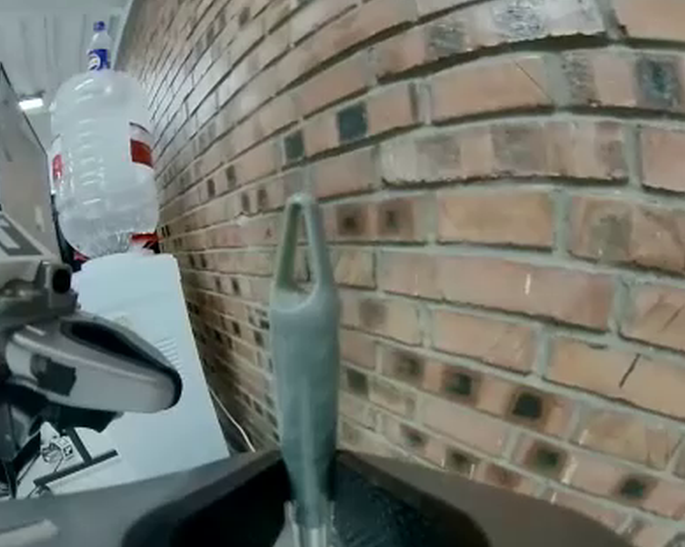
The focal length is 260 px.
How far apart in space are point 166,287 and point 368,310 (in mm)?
449

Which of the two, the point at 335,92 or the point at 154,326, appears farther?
the point at 154,326

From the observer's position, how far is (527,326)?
8.88 inches

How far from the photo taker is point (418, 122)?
26.4 cm

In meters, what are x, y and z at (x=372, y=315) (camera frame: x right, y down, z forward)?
(0.040, 0.055, 0.347)

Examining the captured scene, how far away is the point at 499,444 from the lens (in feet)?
0.813

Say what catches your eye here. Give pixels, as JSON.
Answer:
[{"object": "broom", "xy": [305, 336]}]

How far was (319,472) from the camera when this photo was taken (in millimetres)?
89

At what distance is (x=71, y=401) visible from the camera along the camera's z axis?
0.301ft

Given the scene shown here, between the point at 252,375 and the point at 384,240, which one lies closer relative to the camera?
the point at 384,240

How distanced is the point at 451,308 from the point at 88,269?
647 mm

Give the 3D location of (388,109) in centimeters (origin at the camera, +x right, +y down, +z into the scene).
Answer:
(5.2, -18.1, 28.2)

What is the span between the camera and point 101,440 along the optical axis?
2.270 ft

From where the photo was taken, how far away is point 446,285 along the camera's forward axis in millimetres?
276

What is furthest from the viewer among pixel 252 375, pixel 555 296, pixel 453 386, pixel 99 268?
pixel 252 375

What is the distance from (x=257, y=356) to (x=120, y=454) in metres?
0.437

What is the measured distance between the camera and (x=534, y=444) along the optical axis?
22.1 centimetres

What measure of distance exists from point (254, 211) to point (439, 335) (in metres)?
0.382
